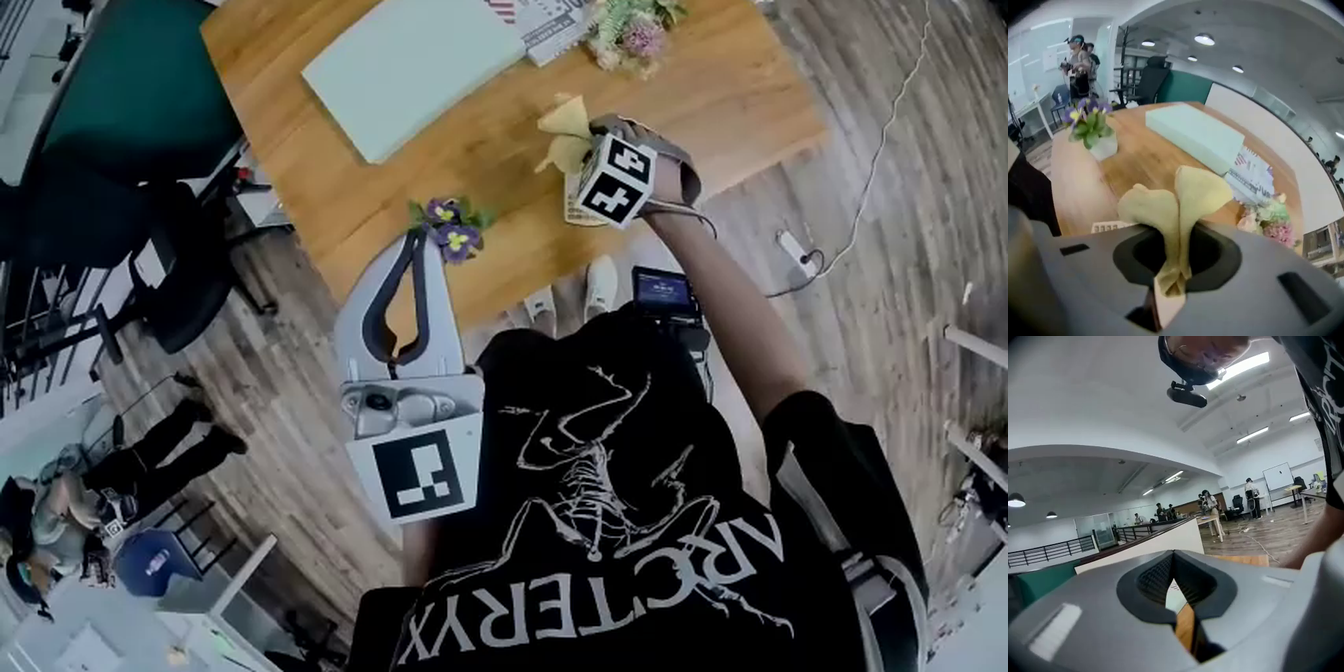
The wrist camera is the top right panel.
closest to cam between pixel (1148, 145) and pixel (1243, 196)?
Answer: pixel (1243, 196)
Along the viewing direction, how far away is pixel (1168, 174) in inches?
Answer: about 10.2 inches
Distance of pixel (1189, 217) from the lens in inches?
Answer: about 3.6 inches
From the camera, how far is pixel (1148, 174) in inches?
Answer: about 9.7 inches
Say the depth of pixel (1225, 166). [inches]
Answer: about 10.4 inches
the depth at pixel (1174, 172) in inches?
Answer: about 10.5 inches
